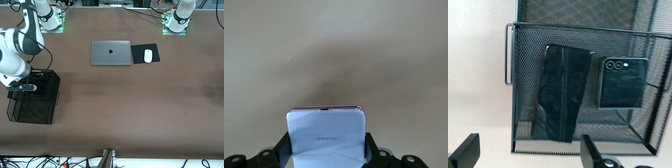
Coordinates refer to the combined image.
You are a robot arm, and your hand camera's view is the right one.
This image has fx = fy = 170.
For this image, determine the depth of the squarish black folded phone seen at (621, 83). Measure in cm. Answer: 26.0
the squarish black folded phone seen at (621, 83) how wide
Measure in cm. Answer: 7.3
